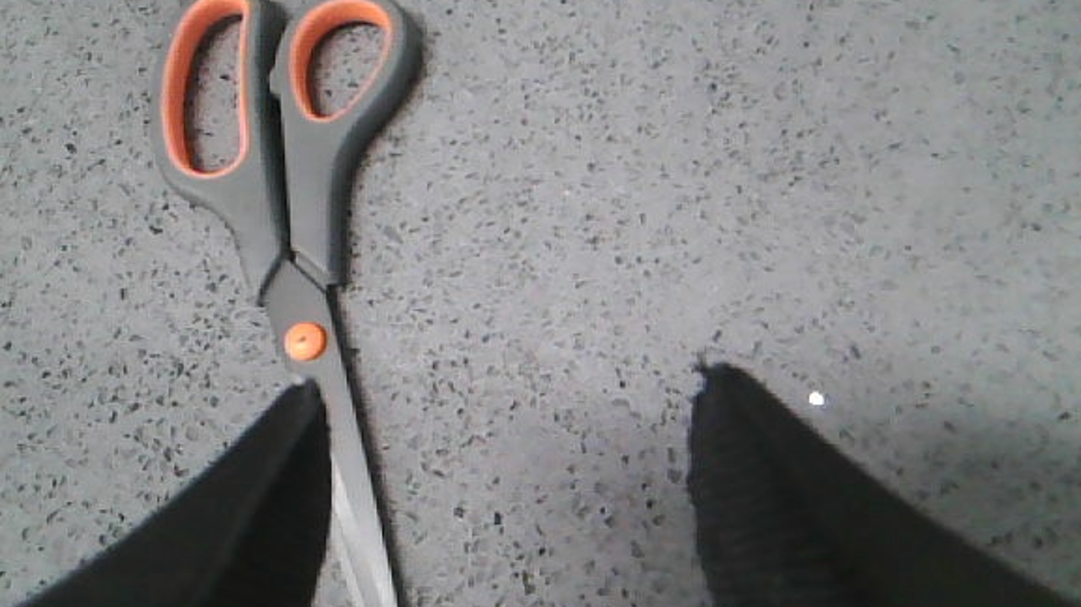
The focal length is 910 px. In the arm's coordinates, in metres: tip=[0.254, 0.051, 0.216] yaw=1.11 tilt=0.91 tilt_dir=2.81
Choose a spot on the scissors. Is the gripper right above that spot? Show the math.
Scissors: pixel (281, 193)
Spot straight below the gripper: (599, 569)
Offset right in the picture ≈ -0.080 m
Offset up in the picture ≈ 0.099 m
Picture right, in the arm's axes = (cos(yaw), sin(yaw)) = (cos(1.11), sin(1.11)) = (0.445, 0.896)
Picture up, in the arm's axes = (-sin(yaw), cos(yaw)) = (-0.896, 0.445)
Move = offset right × picture right + offset up × picture up = -0.080 × (0.445, 0.896) + 0.099 × (-0.896, 0.445) = (-0.124, -0.028) m
Goal = tip + move = (0.254, 0.051) + (-0.124, -0.028) = (0.130, 0.023) m
Distance to move = √((-0.124)² + (-0.028)²) = 0.127 m
Lined up (within 0.02 m)? 0.127 ≥ 0.02, so no
